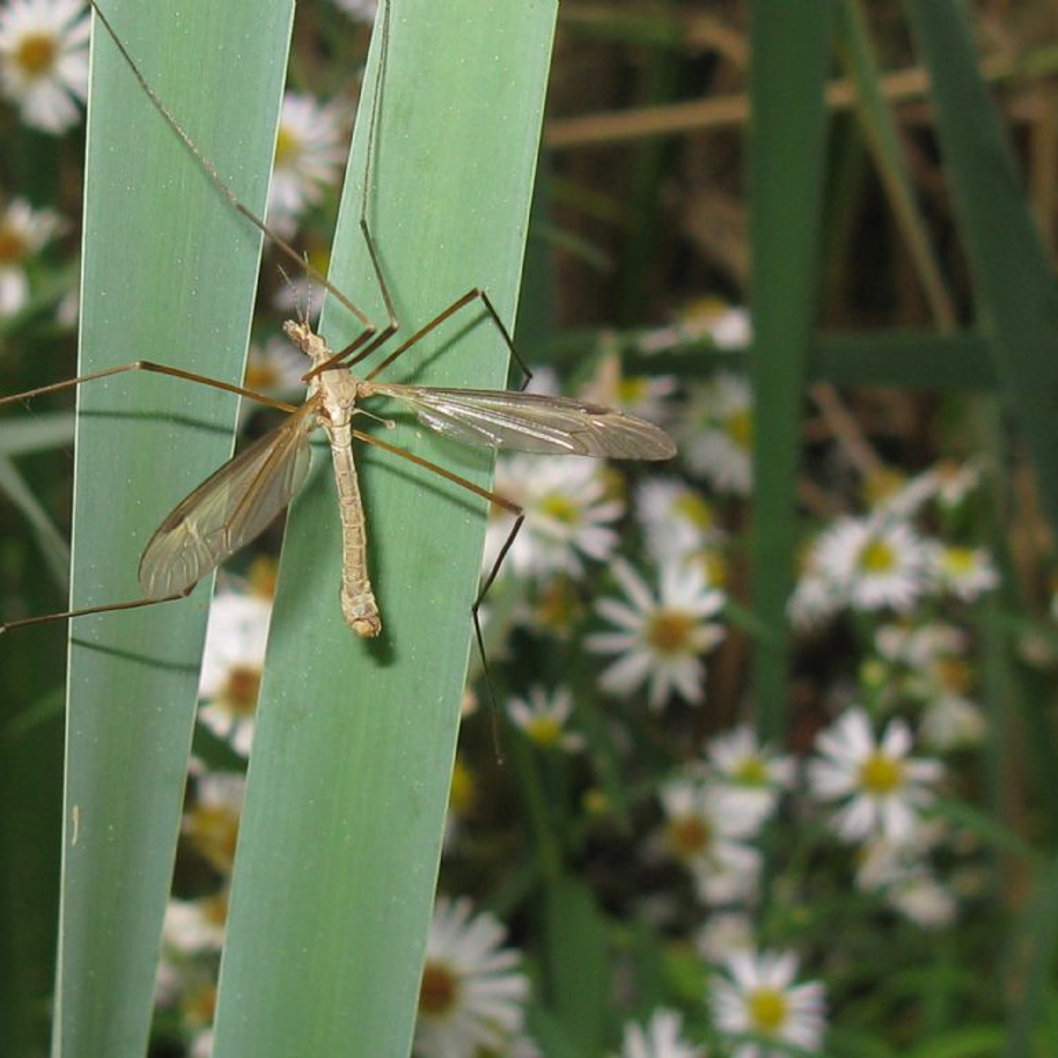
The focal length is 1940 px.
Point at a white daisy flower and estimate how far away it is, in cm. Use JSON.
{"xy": [233, 666], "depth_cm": 21.0}
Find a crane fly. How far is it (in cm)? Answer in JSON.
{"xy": [334, 411], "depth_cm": 17.0}
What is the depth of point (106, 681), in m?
0.143
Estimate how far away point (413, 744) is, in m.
0.143
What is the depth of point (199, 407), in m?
0.146
